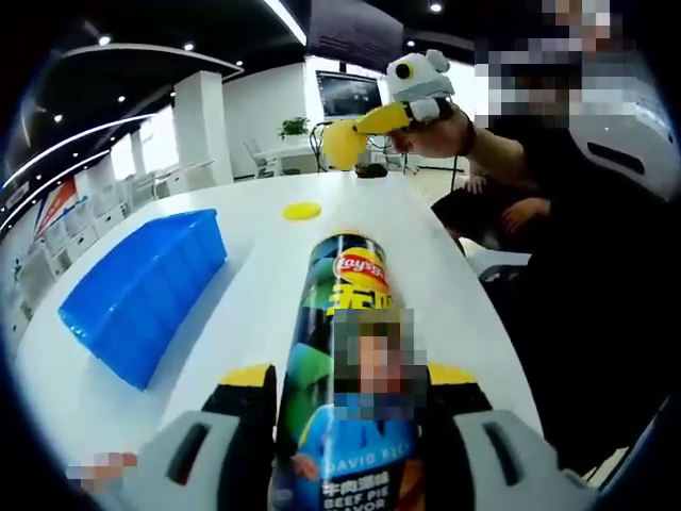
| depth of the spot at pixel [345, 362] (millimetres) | 101 |
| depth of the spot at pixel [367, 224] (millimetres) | 353 |
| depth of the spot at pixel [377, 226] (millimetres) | 346 |
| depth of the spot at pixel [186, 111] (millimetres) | 2711 |
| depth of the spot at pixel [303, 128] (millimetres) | 2449 |
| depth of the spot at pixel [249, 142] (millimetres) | 2059 |
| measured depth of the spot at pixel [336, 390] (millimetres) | 88 |
